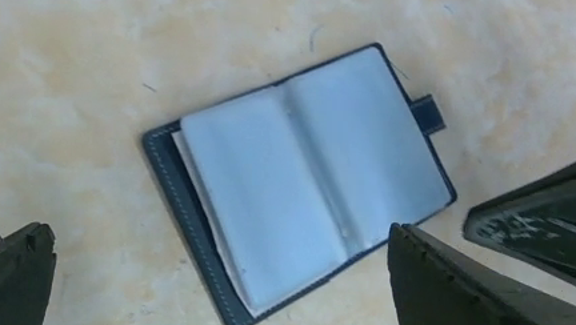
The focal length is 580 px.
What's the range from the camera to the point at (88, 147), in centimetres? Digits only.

25.5

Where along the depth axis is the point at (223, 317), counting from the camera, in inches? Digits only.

10.5

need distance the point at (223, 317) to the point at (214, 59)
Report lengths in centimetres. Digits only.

12.9

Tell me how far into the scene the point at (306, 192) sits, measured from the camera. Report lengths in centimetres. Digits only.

29.1

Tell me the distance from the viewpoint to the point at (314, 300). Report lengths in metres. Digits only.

0.293

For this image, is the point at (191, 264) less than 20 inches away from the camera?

yes

